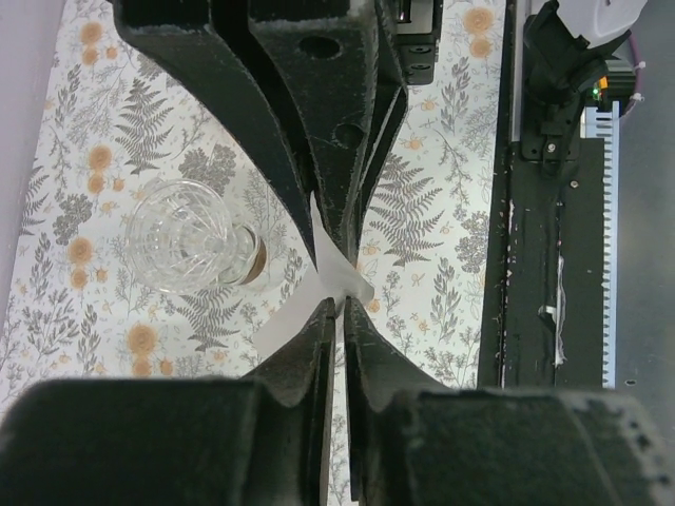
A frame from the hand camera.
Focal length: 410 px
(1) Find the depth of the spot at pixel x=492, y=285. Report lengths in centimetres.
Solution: 53.0 centimetres
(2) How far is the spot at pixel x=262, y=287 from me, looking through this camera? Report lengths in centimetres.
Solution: 57.1 centimetres
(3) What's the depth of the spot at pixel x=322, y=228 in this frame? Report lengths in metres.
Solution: 0.141 metres
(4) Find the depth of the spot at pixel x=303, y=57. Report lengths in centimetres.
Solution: 8.0 centimetres
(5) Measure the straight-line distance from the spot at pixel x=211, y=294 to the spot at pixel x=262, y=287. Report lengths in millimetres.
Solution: 76 millimetres
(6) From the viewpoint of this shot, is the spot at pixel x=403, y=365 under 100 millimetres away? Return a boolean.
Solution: True
